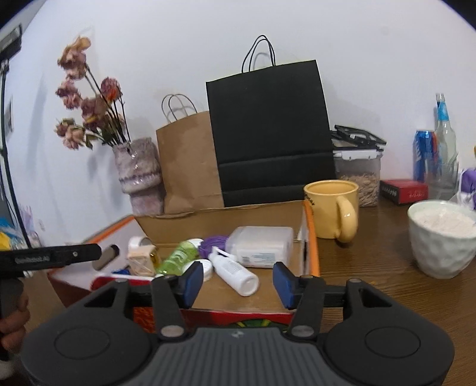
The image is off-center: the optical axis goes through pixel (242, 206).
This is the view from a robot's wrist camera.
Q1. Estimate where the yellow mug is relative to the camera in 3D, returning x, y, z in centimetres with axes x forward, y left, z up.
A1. (31.0, -14.1, 0.9)

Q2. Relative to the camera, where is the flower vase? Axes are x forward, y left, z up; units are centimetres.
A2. (57.0, 28.0, 10.9)

